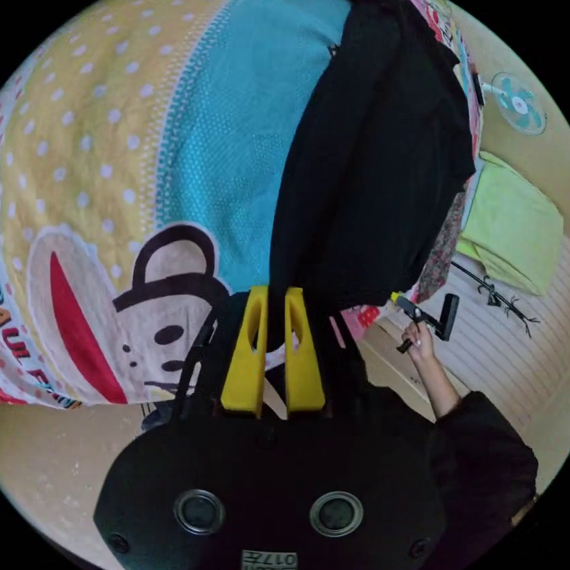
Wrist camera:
Q: What's the z-distance of pixel (x=165, y=231) from the camera?
a: 49 millimeters
b: 103 millimeters
A: b
Q: how far is pixel (x=127, y=300) from pixel (x=214, y=192) in real life
a: 56 millimeters
b: 159 millimeters
c: 94 millimeters
d: 33 millimeters
A: c
Q: which of pixel (x=127, y=300) and pixel (x=157, y=161) does the camera see from farther away
a: pixel (x=127, y=300)
b: pixel (x=157, y=161)
A: a
Q: How much distance lies between pixel (x=157, y=161) and pixel (x=122, y=210), point to point?
a: 60 millimeters
b: 20 millimeters
c: 34 millimeters
A: c
Q: Could you estimate how far pixel (x=196, y=217) is from the camera?
a: 72 millimeters
b: 112 millimeters
c: 176 millimeters
d: 276 millimeters
A: b
Q: Camera distance of pixel (x=214, y=192)?
a: 54 millimeters
b: 112 millimeters
A: b
